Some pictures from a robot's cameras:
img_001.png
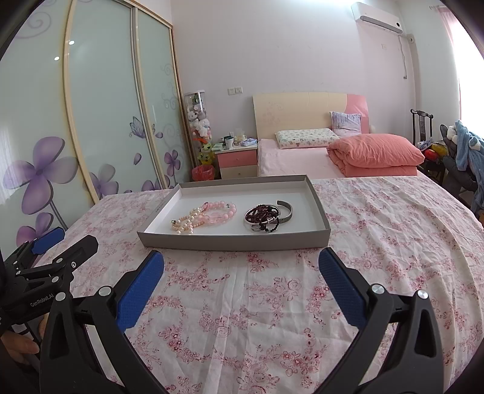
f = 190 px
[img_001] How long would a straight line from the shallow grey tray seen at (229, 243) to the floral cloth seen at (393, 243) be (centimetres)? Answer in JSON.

{"value_cm": 27}

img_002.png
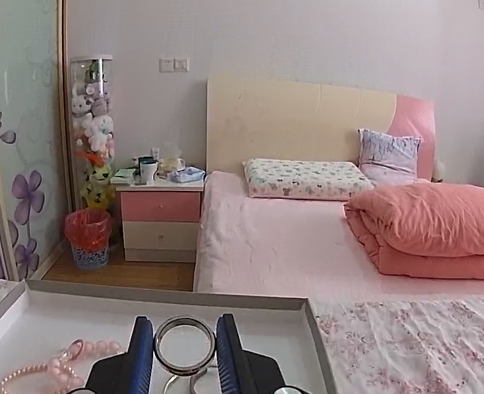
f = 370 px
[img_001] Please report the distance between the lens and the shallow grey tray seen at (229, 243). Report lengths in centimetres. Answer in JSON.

{"value_cm": 27}

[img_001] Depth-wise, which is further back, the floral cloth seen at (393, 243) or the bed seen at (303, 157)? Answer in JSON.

{"value": "bed"}

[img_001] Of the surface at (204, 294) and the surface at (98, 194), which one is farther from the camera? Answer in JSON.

{"value": "surface at (98, 194)"}

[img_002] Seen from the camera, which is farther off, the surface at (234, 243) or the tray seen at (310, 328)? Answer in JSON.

{"value": "surface at (234, 243)"}

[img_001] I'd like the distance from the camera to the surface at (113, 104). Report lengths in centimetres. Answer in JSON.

{"value_cm": 97}

